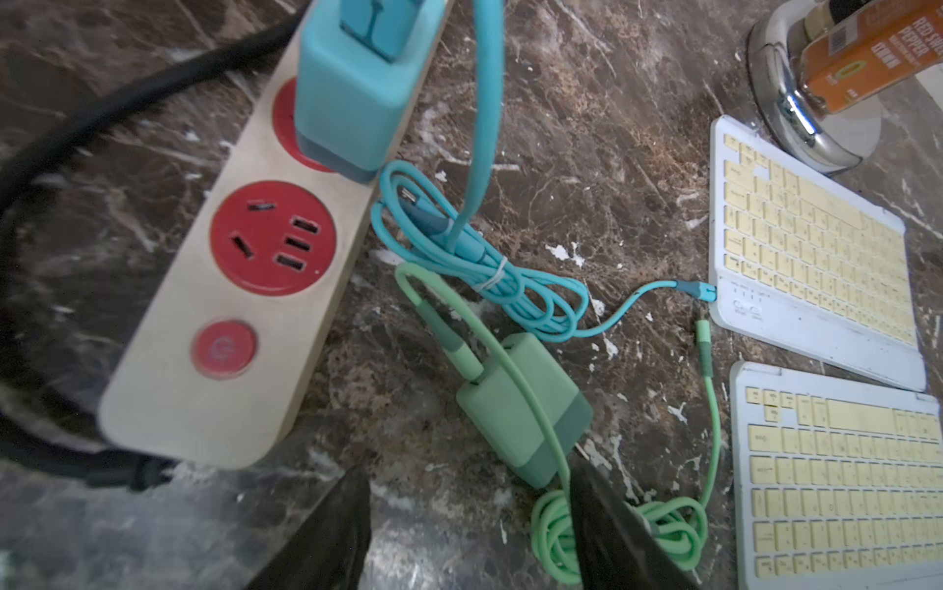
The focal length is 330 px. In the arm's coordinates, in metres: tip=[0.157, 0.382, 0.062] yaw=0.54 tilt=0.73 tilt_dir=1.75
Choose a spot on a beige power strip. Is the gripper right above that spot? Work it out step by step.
Beige power strip: pixel (229, 315)
Where the gripper would land: (435, 443)
Offset right in the picture ≈ -0.073 m
Offset up in the picture ≈ 0.044 m
Picture right, in the arm's axes = (cos(yaw), sin(yaw)) = (cos(0.54), sin(0.54)) = (0.858, 0.514)
Picture up, in the arm's axes = (-sin(yaw), cos(yaw)) = (-0.514, 0.858)
Move = offset right × picture right + offset up × picture up = -0.073 × (0.858, 0.514) + 0.044 × (-0.514, 0.858) = (-0.085, 0.000) m
Goal = tip + move = (0.157, 0.382) + (-0.085, 0.000) = (0.072, 0.382) m
Distance to move = √((-0.085)² + 0.000²) = 0.085 m
Lined up (within 0.02 m)? 0.085 ≥ 0.02, so no
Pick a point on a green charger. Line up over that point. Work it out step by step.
Green charger: pixel (519, 409)
Where the gripper would land: (435, 443)
Offset right in the picture ≈ 0.027 m
Offset up in the picture ≈ 0.015 m
Picture right, in the arm's axes = (cos(yaw), sin(yaw)) = (cos(0.54), sin(0.54)) = (0.858, 0.514)
Picture up, in the arm's axes = (-sin(yaw), cos(yaw)) = (-0.514, 0.858)
Move = offset right × picture right + offset up × picture up = 0.027 × (0.858, 0.514) + 0.015 × (-0.514, 0.858) = (0.015, 0.027) m
Goal = tip + move = (0.157, 0.382) + (0.015, 0.027) = (0.172, 0.409) m
Distance to move = √(0.015² + 0.027²) = 0.031 m
Lined up already (within 0.02 m)? 0.031 ≥ 0.02, so no
